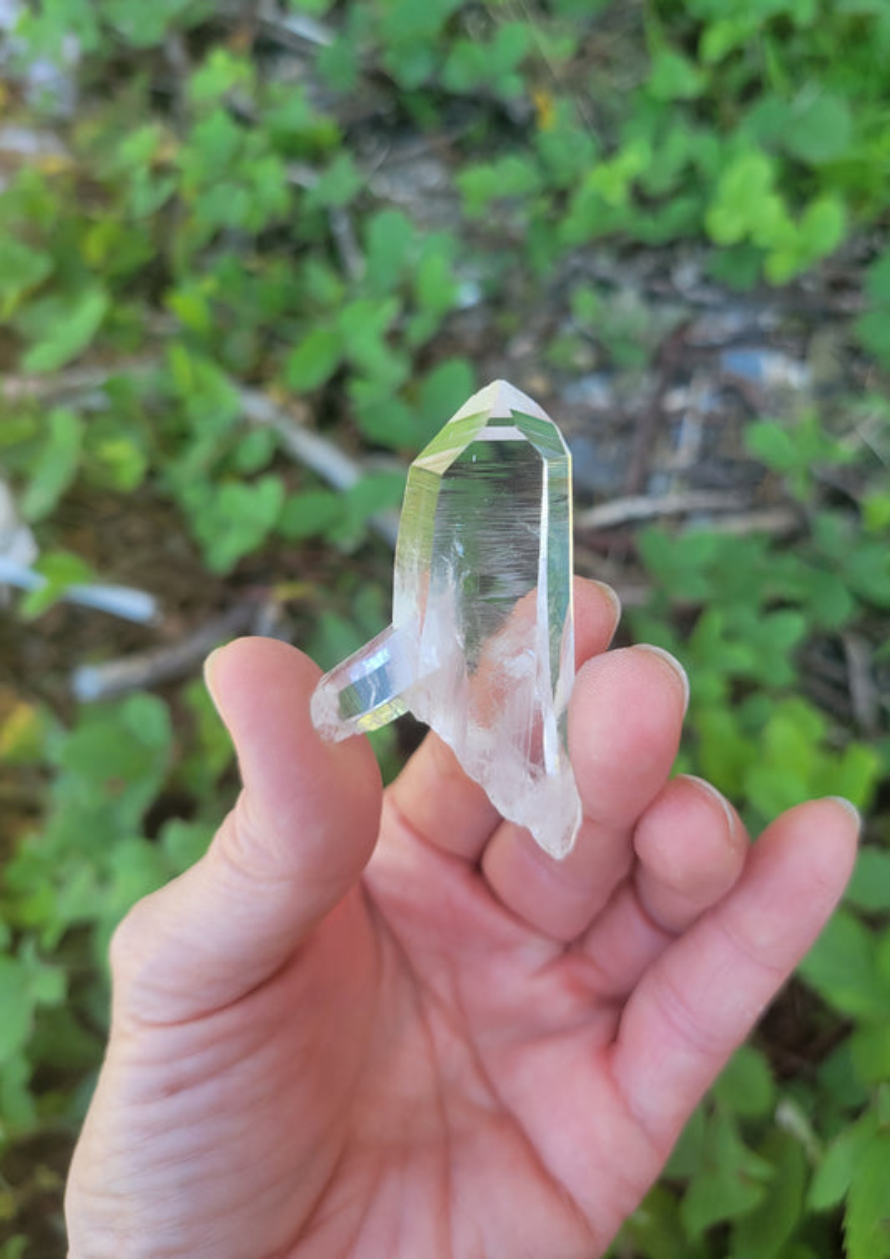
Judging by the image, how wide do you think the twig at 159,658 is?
about 15 millimetres
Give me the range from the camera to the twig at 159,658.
about 580 millimetres
